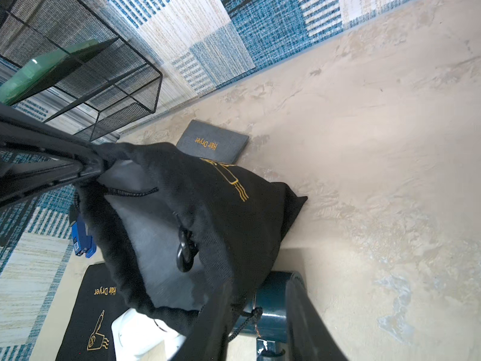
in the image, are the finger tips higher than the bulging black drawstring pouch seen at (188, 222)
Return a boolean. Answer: False
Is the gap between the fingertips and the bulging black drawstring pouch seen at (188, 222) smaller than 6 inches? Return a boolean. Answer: True
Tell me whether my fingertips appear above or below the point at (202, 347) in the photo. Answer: Above
